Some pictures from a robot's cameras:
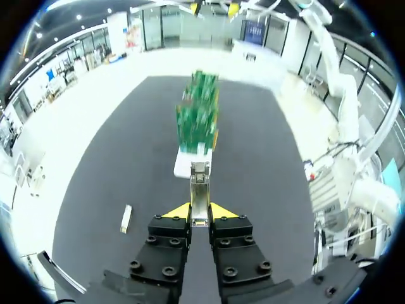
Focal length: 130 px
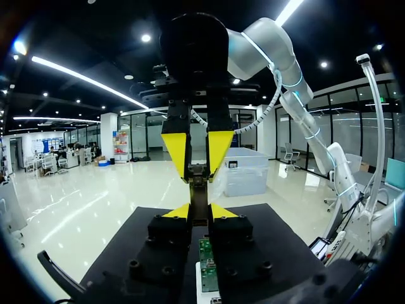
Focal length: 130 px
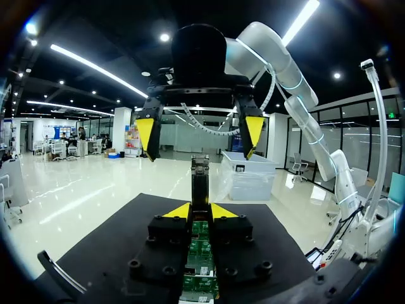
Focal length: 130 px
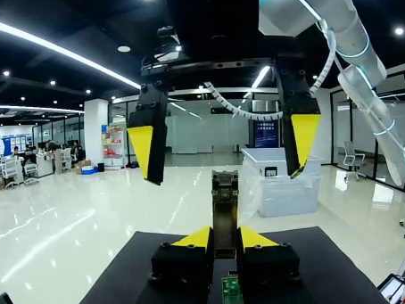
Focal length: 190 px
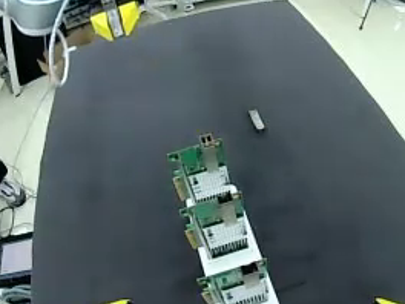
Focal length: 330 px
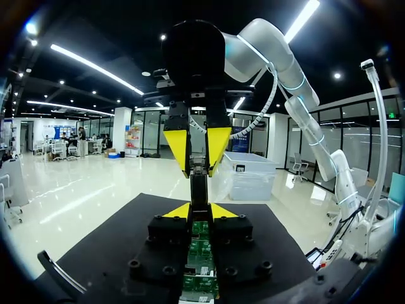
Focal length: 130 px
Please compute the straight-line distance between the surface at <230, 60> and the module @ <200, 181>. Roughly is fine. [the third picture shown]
10 inches
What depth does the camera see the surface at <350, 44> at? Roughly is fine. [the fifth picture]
It's about 79 inches away.
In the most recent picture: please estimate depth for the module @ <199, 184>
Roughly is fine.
It's 4 inches away.
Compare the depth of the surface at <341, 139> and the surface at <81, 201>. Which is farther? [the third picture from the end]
The surface at <341, 139> is deeper.
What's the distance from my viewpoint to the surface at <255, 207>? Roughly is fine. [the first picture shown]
Estimated at 10 inches.
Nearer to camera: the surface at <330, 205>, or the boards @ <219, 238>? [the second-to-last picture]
The boards @ <219, 238> is the nearer one.
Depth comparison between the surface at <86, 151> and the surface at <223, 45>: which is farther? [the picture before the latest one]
I'd go with the surface at <223, 45>.
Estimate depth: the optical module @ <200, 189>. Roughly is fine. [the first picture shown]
Close to 5 inches.
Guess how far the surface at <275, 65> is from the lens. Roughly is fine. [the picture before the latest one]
Maybe 27 inches.
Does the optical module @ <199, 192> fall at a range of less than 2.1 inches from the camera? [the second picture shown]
No.
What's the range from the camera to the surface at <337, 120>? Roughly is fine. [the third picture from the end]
Somewhere near 178 inches.
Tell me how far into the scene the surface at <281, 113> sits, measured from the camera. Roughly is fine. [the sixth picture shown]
Close to 194 inches.
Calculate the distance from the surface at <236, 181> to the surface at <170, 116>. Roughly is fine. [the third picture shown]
Estimated: 175 inches.
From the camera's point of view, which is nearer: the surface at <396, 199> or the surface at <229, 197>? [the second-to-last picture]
Going with the surface at <229, 197>.
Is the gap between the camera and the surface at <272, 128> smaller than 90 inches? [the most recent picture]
No.
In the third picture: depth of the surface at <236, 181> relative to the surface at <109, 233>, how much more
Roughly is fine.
Depth difference is 76 inches.
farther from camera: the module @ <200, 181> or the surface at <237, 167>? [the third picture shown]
That's the surface at <237, 167>.
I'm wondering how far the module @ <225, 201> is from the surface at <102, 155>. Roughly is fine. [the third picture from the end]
242 inches
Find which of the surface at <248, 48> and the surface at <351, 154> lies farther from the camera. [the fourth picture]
The surface at <351, 154> is the more distant one.
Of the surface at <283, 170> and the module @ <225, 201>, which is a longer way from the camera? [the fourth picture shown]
I'd go with the surface at <283, 170>.
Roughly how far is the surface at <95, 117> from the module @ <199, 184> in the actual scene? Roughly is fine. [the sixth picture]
Approximately 305 inches.
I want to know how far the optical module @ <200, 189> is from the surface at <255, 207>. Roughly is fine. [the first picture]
8 inches
